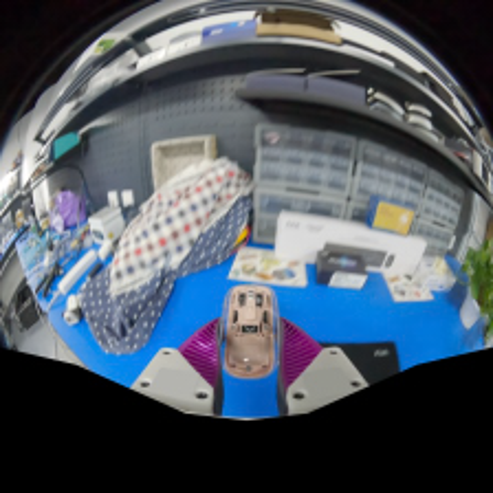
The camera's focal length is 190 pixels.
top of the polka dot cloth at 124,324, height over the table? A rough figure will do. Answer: About 0.14 m.
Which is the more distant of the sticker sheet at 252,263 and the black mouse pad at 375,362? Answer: The sticker sheet.
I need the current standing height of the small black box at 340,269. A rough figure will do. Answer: About 0.06 m.
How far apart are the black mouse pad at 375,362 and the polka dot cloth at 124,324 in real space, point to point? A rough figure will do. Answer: About 0.55 m.
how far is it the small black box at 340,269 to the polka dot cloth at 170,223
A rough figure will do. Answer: About 0.45 m.
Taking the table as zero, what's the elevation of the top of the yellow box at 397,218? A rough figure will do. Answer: About 0.23 m.
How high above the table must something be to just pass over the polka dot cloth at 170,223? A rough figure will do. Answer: About 0.25 m.
